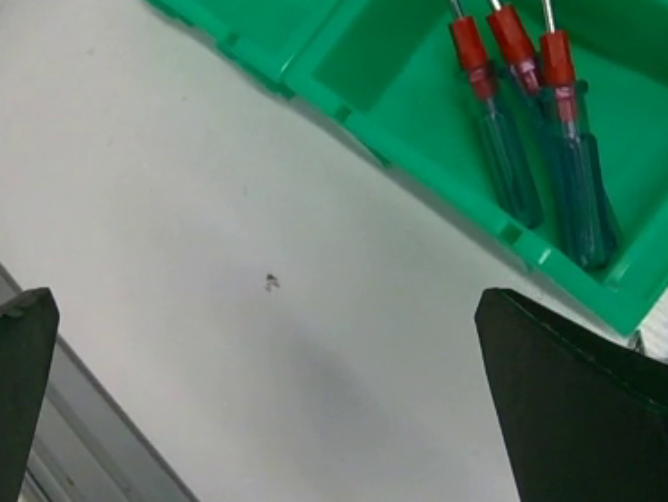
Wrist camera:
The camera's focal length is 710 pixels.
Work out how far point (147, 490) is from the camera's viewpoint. approx. 0.398 meters
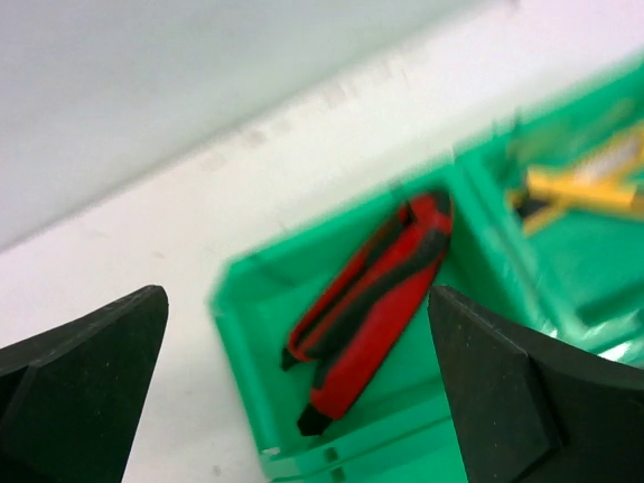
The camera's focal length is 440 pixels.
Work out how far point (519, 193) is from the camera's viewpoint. approx. 0.290 meters
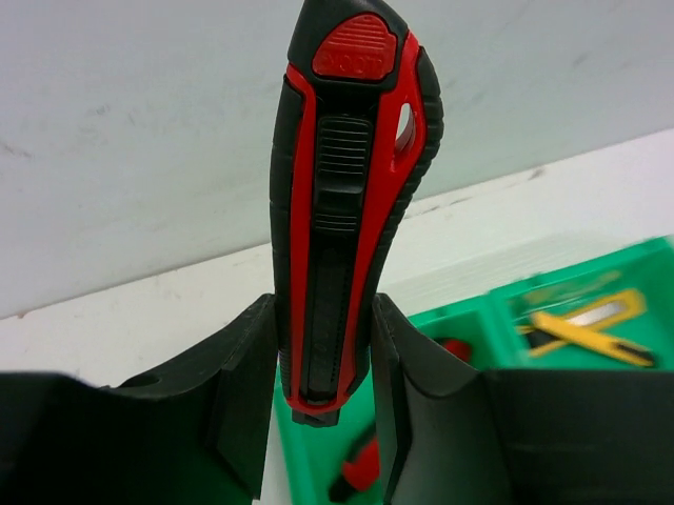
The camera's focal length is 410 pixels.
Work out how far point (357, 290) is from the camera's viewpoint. approx. 0.120 meters
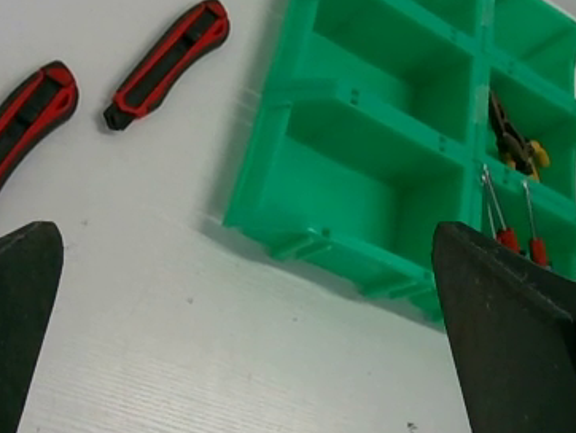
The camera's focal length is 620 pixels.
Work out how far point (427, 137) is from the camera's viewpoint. approx. 0.498 meters
